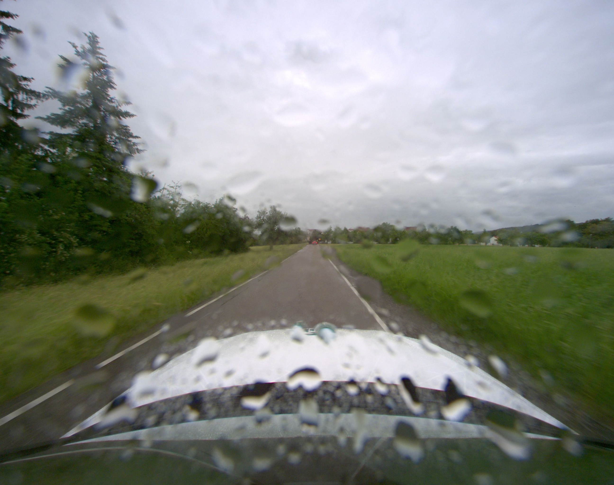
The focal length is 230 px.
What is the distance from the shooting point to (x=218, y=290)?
8141 mm

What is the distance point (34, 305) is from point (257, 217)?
37.5 meters

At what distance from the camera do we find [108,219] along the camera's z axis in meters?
13.1

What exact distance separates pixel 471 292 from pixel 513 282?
177 cm

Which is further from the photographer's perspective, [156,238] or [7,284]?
[156,238]

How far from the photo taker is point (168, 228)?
66.4 feet

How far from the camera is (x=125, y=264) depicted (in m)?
14.7

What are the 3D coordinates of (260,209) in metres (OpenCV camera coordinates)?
(-9.46, -5.83, 42.76)

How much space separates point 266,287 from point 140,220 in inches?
430

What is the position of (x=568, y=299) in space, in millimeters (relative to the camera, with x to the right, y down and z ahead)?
(4573, 1022, 4083)

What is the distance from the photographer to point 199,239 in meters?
25.1

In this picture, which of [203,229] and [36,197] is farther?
[203,229]

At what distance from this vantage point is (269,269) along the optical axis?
14713 millimetres

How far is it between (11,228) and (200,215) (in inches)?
614

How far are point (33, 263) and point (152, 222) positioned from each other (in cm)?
742

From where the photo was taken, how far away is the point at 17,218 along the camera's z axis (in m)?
8.71

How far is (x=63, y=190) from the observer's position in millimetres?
10970

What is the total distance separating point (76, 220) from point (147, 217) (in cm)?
470

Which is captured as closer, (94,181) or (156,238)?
(94,181)

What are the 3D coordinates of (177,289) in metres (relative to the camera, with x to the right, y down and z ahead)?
(-3.63, 1.29, 6.22)

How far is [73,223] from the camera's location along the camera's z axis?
1103 centimetres

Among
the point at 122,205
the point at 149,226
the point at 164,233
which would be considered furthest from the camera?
the point at 164,233

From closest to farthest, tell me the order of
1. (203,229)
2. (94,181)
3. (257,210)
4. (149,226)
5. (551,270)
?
1. (551,270)
2. (94,181)
3. (149,226)
4. (203,229)
5. (257,210)
